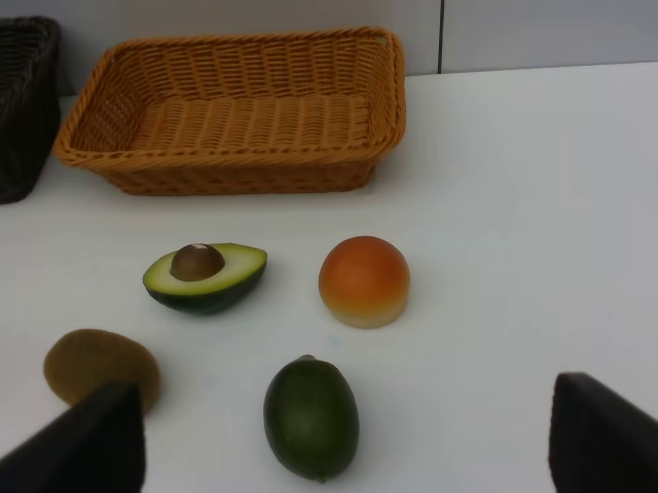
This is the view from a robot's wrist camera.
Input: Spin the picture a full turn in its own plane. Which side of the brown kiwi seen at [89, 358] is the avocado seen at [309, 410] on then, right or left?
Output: right
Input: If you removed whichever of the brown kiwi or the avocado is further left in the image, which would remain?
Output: the avocado
